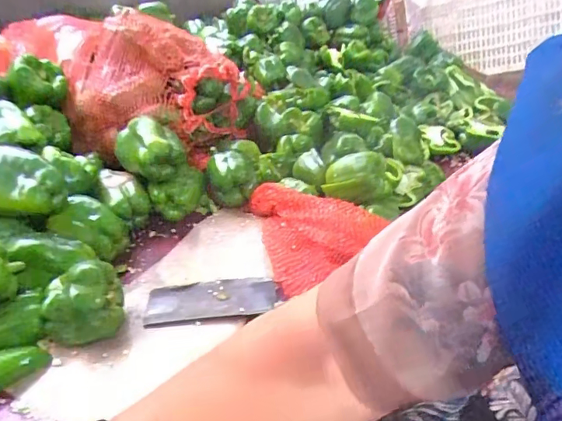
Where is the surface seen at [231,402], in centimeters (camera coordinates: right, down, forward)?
(-2.9, 11.4, 28.0)

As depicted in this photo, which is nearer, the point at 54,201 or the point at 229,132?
the point at 54,201

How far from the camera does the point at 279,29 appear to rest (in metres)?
1.299

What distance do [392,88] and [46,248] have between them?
34.35 inches

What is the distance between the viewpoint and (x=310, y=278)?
62.4 cm

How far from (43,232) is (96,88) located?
1.051ft

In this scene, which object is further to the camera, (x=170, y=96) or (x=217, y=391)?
(x=170, y=96)

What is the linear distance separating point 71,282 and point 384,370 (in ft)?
1.333

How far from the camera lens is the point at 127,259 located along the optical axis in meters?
0.689

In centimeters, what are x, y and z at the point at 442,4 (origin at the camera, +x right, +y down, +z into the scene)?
(55.5, -70.9, 163.8)

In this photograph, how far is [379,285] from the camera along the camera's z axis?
25.2cm

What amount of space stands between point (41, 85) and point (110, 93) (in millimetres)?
115

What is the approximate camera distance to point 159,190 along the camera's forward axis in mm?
752

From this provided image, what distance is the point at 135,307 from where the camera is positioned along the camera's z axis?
602 millimetres

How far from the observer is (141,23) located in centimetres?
92.9

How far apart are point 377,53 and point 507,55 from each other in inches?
24.60

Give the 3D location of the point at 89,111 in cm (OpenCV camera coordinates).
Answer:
(-34.7, -18.0, 86.0)

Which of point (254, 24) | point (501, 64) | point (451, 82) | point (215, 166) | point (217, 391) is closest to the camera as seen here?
point (217, 391)

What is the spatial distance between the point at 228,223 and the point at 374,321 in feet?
1.771

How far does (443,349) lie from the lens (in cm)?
23.8

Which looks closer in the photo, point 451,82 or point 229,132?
point 229,132

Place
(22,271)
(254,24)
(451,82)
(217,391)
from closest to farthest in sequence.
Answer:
(217,391) < (22,271) < (451,82) < (254,24)

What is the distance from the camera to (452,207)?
23.6 centimetres
